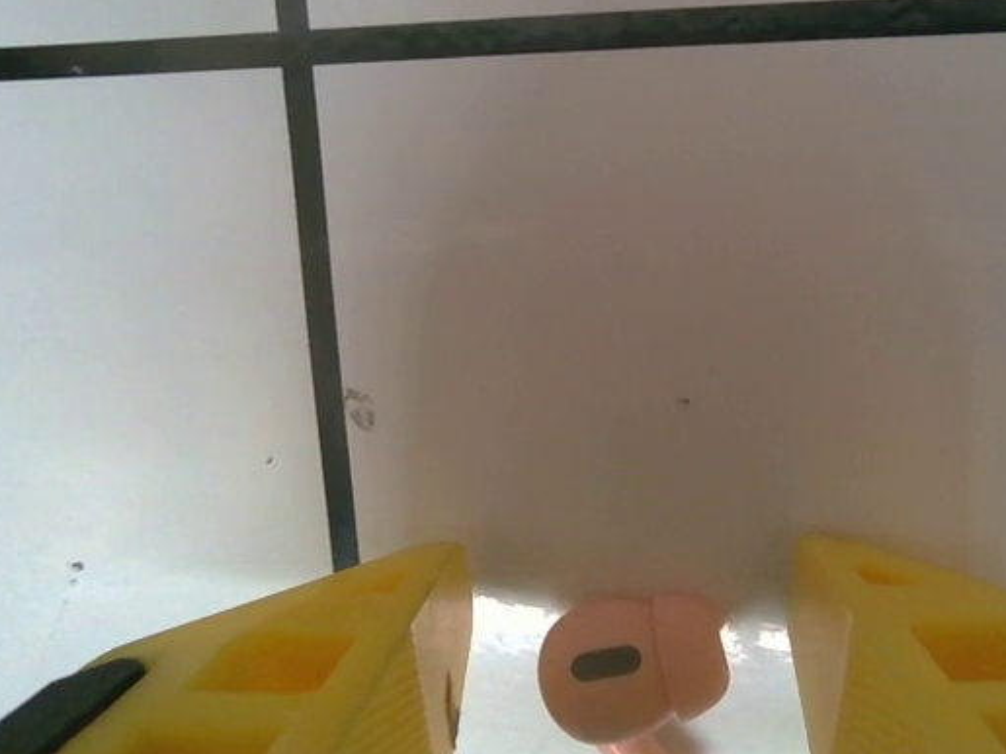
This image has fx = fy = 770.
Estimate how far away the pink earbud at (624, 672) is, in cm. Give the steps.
Real size ≈ 2.2 cm
Endpoints: (540, 672), (727, 672)
Apparent size = 727 − 540 = 187 px
Depth = focal length × real size / apparent size = 770 × 2.2 / 187 = 9.1 cm
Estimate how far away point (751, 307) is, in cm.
8.8
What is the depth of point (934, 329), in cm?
8.5
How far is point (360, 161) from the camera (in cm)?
9.1
